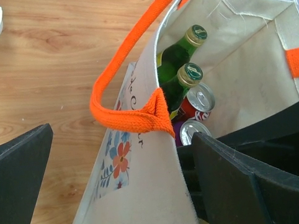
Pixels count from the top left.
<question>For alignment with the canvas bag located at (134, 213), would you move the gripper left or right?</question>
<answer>right</answer>
